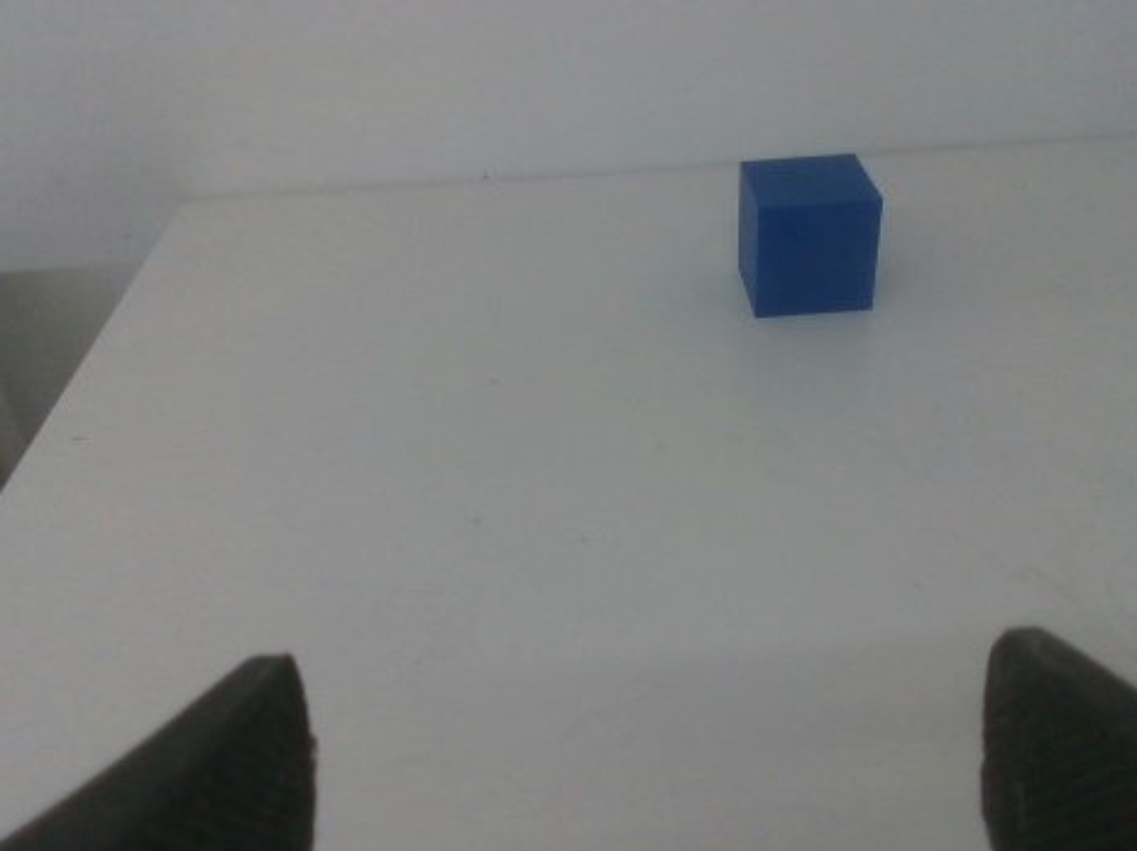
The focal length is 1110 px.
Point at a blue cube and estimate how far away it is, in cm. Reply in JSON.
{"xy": [810, 238], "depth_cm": 44.4}
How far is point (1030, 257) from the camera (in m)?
0.51
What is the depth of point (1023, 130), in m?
0.61
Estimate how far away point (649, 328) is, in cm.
47.2
